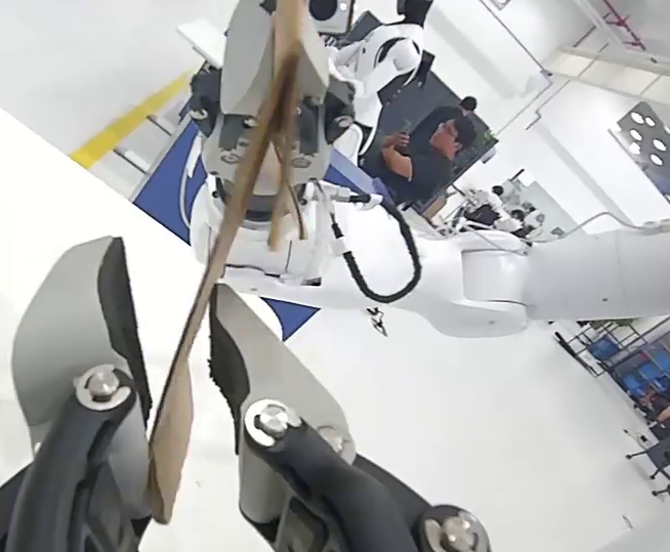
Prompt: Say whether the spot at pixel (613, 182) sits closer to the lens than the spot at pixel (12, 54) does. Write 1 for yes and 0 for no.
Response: 0

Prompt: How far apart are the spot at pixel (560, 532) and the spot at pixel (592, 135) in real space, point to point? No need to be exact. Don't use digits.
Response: five hundred thirty-five centimetres

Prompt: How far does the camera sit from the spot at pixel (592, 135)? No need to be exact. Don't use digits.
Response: seven hundred four centimetres

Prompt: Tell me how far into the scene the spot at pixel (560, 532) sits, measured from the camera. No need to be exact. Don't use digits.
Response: three hundred thirty centimetres

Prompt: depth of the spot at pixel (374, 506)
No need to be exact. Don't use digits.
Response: seven centimetres

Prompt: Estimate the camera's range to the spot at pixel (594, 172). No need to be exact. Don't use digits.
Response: seven hundred fourteen centimetres

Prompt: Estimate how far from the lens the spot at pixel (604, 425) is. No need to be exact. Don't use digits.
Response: five hundred sixty-seven centimetres

